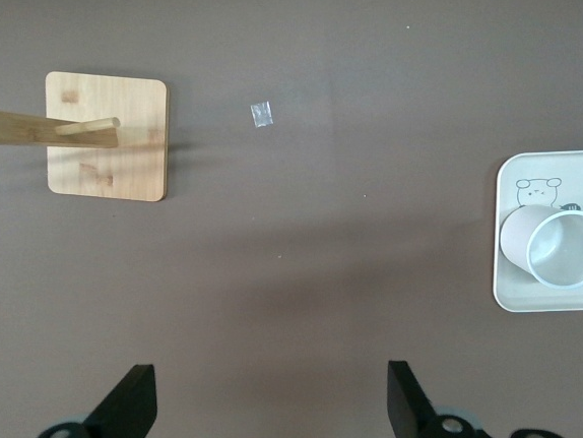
pixel (225,239) to pixel (438,92) dist (centimetres) = 34.5
spatial distance pixel (200,8) to pixel (452,95) (centimetres) = 34.5
pixel (200,8) distance to camera (centimetres) = 50.9
pixel (2,4) z-depth (centimetres) = 52.1
